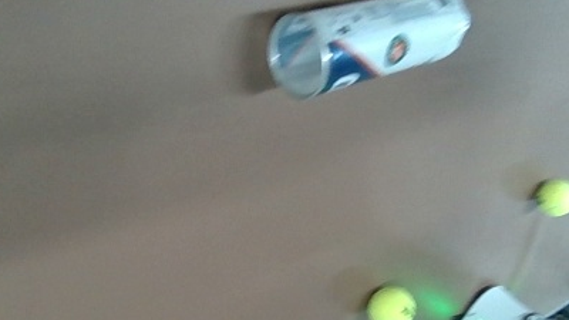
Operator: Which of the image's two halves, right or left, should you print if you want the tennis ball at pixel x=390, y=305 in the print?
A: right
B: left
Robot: A: right
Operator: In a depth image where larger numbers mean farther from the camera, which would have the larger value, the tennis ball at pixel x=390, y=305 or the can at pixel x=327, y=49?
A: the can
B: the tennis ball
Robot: B: the tennis ball
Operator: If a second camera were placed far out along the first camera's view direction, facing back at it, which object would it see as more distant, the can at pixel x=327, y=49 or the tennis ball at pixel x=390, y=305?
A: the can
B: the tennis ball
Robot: A: the can
